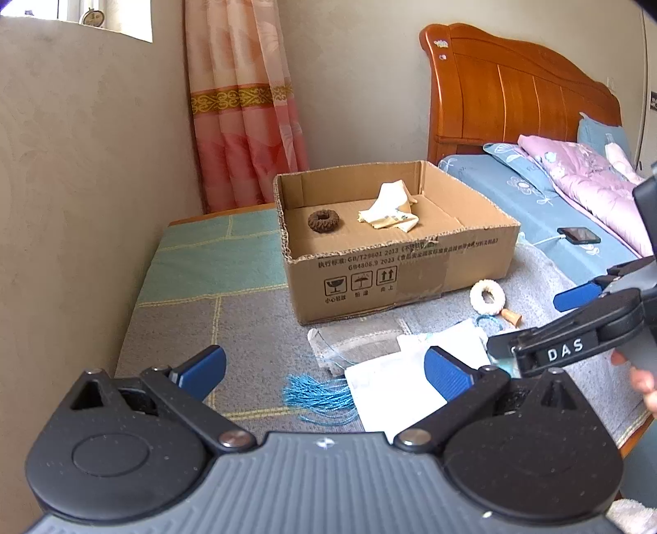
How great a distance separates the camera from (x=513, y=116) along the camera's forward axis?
109.7cm

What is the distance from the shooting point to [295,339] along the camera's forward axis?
28.4 cm

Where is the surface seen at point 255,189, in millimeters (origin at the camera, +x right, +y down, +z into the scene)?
(-206, -257, 870)

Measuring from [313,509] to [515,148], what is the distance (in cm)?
138.7

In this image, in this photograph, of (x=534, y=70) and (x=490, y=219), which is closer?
(x=490, y=219)

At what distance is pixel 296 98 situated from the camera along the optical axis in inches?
43.26

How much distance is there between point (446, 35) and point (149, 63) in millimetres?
1191

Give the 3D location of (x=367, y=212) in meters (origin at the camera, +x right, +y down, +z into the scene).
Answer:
(0.060, -0.088, 0.417)

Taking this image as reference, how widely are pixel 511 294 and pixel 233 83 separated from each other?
822 mm

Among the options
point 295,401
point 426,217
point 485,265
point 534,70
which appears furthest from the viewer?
point 534,70

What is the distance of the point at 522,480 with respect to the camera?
0.128 feet

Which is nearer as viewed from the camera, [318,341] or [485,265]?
[318,341]

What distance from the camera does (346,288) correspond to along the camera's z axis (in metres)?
0.277

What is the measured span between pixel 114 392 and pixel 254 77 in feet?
2.866

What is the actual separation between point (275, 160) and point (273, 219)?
0.474 metres

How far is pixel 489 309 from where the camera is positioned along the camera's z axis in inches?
11.24

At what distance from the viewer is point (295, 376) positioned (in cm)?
24.9

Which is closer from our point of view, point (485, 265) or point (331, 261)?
point (331, 261)

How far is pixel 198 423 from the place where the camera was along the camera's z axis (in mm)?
64

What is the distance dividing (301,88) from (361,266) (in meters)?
1.117

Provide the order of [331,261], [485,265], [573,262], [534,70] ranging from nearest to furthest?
[331,261] → [485,265] → [573,262] → [534,70]

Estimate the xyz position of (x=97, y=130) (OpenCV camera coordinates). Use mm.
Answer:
(-277, -177, 264)

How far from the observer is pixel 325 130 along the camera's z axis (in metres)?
1.206
